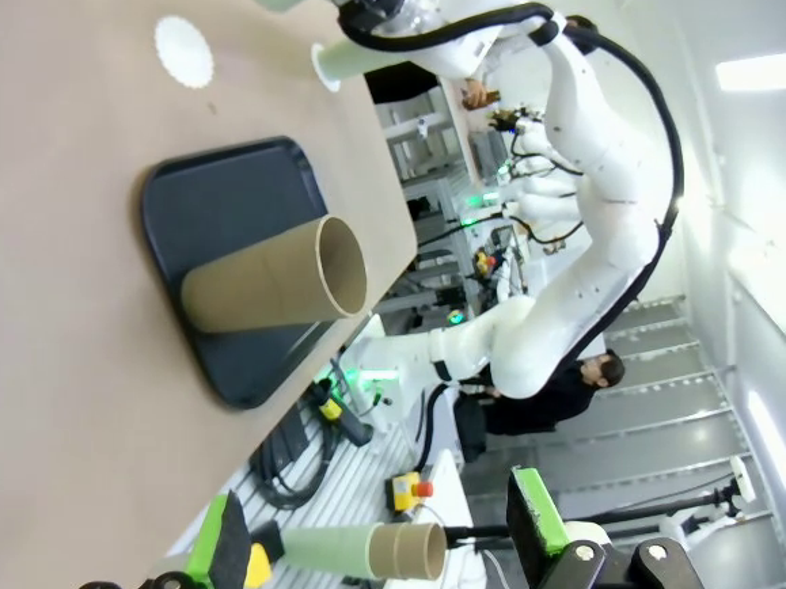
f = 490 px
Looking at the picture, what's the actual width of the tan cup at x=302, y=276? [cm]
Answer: 7.0
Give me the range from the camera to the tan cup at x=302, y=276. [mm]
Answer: 358
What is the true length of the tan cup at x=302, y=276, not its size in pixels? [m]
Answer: 0.164
